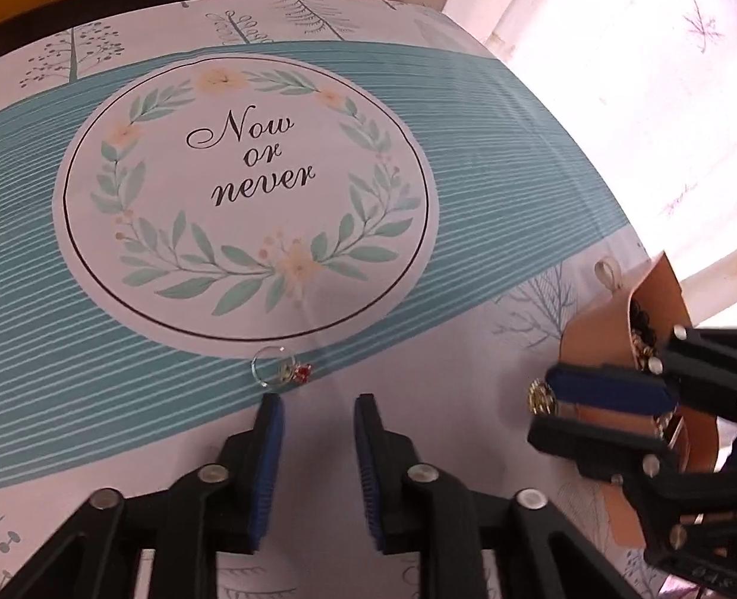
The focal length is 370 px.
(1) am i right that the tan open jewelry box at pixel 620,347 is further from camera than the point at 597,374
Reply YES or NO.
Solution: YES.
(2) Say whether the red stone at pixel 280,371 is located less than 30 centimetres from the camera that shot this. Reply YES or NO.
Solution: YES.
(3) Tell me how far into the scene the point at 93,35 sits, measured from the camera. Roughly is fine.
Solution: About 17 centimetres.
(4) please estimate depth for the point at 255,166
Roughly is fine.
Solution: Estimated at 16 centimetres.
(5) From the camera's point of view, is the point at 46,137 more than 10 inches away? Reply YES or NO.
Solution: NO.
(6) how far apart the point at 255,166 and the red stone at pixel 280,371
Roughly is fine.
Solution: Estimated: 10 centimetres.
